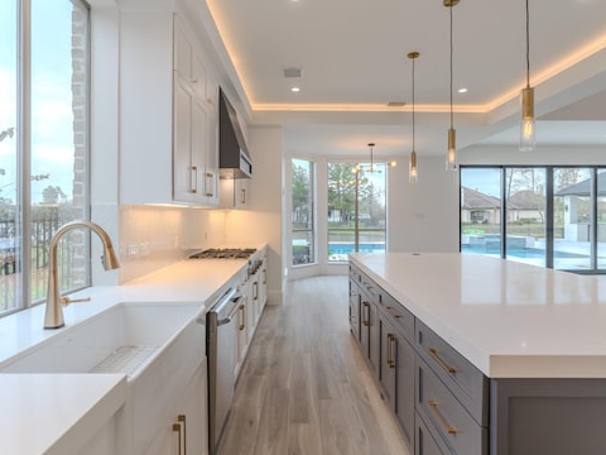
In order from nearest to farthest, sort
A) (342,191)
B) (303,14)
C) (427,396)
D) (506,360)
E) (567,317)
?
(506,360) < (567,317) < (427,396) < (303,14) < (342,191)

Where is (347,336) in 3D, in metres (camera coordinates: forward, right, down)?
(4.04, 0.50, 1.20)

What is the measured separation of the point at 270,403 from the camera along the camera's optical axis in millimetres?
2643

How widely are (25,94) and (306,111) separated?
3.96 meters

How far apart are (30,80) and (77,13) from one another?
685 millimetres

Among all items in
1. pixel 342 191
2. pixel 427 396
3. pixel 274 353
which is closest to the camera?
pixel 427 396

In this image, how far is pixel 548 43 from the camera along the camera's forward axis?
11.2 feet

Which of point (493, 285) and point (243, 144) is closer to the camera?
point (493, 285)

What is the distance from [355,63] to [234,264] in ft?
8.21

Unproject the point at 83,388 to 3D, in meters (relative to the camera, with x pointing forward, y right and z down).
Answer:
(0.91, -0.55, 0.40)

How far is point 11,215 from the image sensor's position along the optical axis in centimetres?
165

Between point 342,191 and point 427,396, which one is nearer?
point 427,396

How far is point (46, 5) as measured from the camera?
1.85 metres

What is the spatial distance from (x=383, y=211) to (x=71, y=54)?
7147 millimetres

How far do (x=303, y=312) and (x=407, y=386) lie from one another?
3.07 metres

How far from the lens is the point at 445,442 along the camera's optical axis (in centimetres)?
151

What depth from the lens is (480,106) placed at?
5.35 m

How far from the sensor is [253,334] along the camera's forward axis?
12.5ft

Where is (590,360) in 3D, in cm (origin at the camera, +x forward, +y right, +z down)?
(110, 86, 40)

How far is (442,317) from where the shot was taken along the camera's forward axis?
1.48m

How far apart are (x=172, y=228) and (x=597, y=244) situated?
9.32 metres

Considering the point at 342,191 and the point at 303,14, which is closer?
the point at 303,14

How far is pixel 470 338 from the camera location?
124 cm
